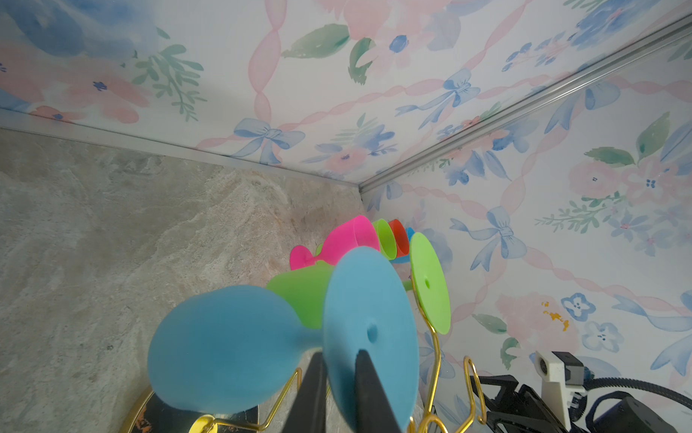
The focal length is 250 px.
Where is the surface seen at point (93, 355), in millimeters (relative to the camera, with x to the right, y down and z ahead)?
(-255, 131, 247)

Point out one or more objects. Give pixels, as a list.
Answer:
- blue wine glass (222, 347)

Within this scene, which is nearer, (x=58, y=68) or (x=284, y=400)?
(x=58, y=68)

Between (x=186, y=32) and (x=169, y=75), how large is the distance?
6.2 cm

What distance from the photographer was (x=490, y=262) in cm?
74.7

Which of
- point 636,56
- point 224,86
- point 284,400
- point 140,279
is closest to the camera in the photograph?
point 140,279

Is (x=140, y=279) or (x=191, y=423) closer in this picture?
(x=191, y=423)

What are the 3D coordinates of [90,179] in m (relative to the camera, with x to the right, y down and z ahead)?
(-0.300, -0.040, 0.289)

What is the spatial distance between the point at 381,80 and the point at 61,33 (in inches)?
15.34

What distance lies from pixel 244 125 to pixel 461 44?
1.245 feet

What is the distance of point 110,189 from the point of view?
30.3cm

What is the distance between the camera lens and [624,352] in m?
0.60

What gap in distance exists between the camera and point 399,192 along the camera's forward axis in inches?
35.28

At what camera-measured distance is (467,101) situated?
0.61m

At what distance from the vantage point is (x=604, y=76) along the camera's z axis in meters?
0.62

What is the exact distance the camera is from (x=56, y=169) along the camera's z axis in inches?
10.60

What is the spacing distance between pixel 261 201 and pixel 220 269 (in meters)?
0.16

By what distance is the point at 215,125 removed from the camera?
0.40 m
